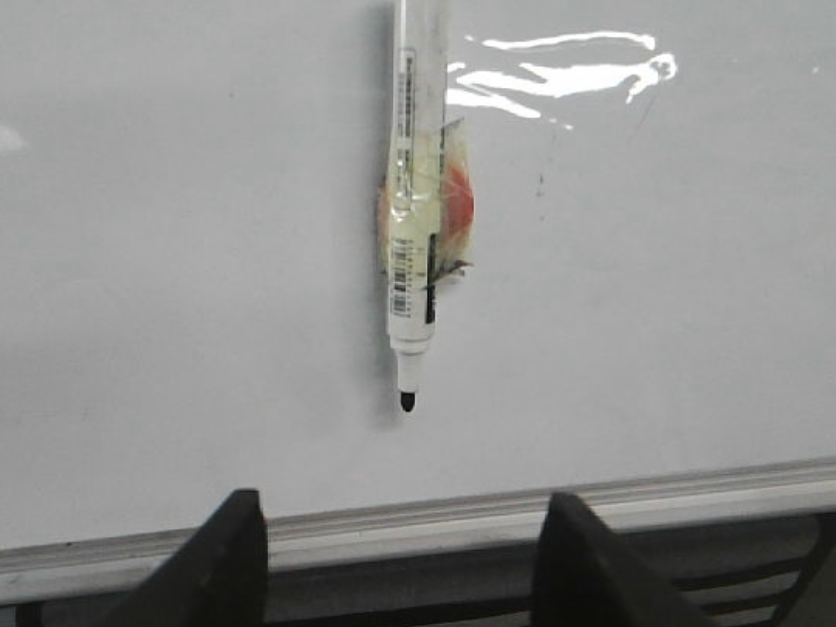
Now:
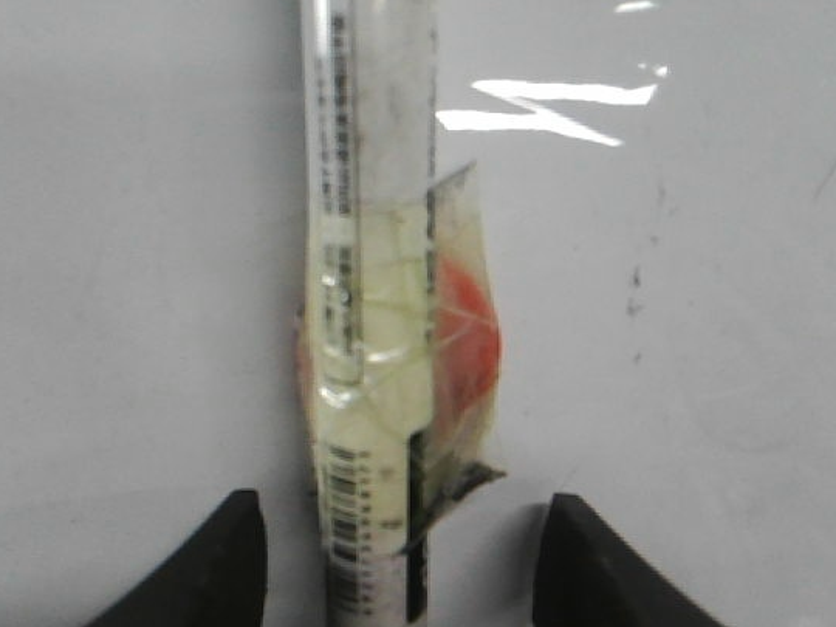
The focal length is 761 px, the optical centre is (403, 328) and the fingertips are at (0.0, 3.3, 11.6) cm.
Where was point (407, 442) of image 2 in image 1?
[429, 237]
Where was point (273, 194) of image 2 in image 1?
[365, 132]
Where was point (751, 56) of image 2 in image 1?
[598, 71]
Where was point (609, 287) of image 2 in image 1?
[527, 183]
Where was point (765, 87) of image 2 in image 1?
[605, 87]
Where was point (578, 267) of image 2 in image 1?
[512, 172]
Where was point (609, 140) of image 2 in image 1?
[528, 111]
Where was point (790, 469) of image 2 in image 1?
[618, 279]
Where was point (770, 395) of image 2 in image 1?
[608, 240]
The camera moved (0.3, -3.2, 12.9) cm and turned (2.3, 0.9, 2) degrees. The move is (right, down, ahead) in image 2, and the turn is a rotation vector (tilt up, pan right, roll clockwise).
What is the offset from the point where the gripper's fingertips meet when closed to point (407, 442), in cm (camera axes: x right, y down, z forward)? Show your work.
Same point in image 1: (429, 237)
Lens distortion: small
With the camera's turn undone = (429, 237) rotated by (-2.3, -0.9, -2) degrees = (414, 267)
Parallax in y = 267 - 442 = -175 px
Pixels from centre = 267 - 328 = -61 px
Depth = (focal length * move down - pixels from centre * move ahead) / parallax = (761 * (-3.2) - (-61) * 12.9) / (-175) = (-2435.2 - (-786.9)) / (-175) = -1648.3 / (-175) = 9.4 cm
Right of the camera = (x - centre x) * depth / focal length = (407 - 403) * 9.4 / 761 = 0.0 cm
Down from the camera = (y - centre y) * depth / focal length = (442 - 328) * 9.4 / 761 = 1.4 cm
From the fingertips = (right, down, depth) - fingertips = (0.0, 1.4, 9.4) - (0.0, 3.3, 11.6) = (0.0, -1.9, -2.2) cm
If I closed now, would that point be between the fingertips? no
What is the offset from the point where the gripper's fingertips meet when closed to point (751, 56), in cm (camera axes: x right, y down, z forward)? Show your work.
Same point in image 1: (598, 71)
Lens distortion: small
With the camera's turn undone = (598, 71) rotated by (-2.3, -0.9, -2) degrees = (575, 99)
Parallax in x = 575 - 751 = -176 px
Pixels from centre = 575 - 403 = 172 px
Depth = (focal length * move right - pixels from centre * move ahead) / parallax = (761 * 0.3 - 172 * 12.9) / (-176) = (228.3 - 2218.8) / (-176) = -1990.5 / (-176) = 11.3 cm
Right of the camera = (x - centre x) * depth / focal length = (751 - 403) * 11.3 / 761 = 5.2 cm
Down from the camera = (y - centre y) * depth / focal length = (56 - 328) * 11.3 / 761 = -4.0 cm
From the fingertips = (right, down, depth) - fingertips = (5.2, -4.0, 11.3) - (0.0, 3.3, 11.6) = (5.2, -7.3, -0.3) cm
If I closed now, would that point be between the fingertips? no
